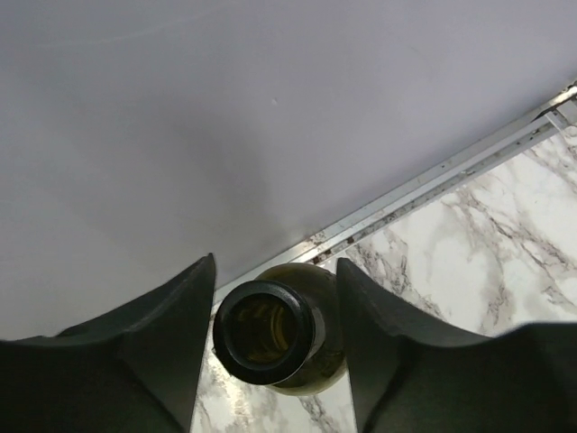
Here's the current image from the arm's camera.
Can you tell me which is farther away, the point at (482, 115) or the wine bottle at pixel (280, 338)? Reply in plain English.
The point at (482, 115) is farther.
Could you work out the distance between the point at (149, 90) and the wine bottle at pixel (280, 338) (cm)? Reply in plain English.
About 10.4 centimeters, straight-line.
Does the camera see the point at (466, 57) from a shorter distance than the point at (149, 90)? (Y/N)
N
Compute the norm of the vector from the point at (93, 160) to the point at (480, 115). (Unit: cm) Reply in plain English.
I get 36.7 centimeters.
